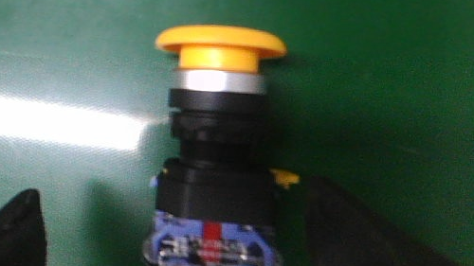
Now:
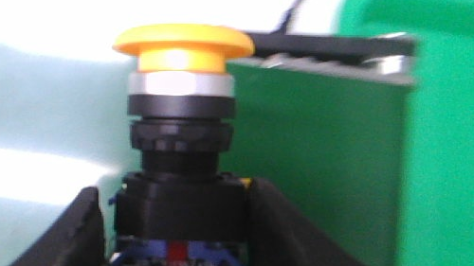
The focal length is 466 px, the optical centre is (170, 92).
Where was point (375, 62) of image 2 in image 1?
out of view
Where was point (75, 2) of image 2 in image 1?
out of view
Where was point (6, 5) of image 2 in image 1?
out of view
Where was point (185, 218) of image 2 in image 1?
moved
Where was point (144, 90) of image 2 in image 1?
moved
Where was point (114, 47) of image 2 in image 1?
moved
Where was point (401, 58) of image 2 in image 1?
out of view
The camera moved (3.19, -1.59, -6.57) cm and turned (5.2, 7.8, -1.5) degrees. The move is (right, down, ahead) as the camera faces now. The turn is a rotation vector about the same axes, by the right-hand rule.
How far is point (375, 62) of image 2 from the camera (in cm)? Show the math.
Match in image 1: out of view, so can't triangulate
Depth by eye ≈ 24.5 cm
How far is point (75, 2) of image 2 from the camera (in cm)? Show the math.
Match in image 1: out of view, so can't triangulate
Depth by eye ≈ 31.1 cm
